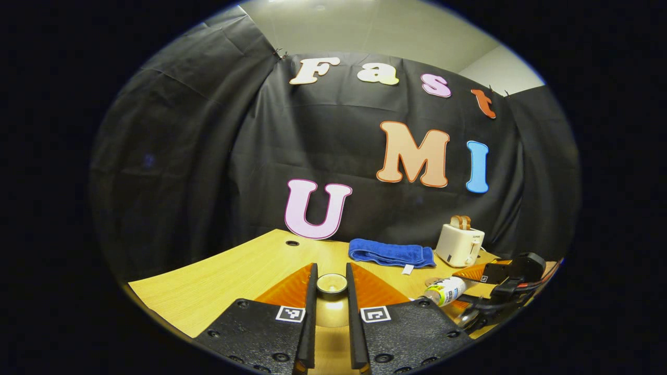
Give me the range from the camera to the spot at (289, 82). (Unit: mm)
914 mm

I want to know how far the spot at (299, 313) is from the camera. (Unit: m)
0.065 m

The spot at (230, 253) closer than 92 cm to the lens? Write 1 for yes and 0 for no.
1

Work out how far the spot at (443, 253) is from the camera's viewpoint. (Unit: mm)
589 mm

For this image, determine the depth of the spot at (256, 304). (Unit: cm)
6.7 cm

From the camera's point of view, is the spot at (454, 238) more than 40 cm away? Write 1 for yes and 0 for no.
1

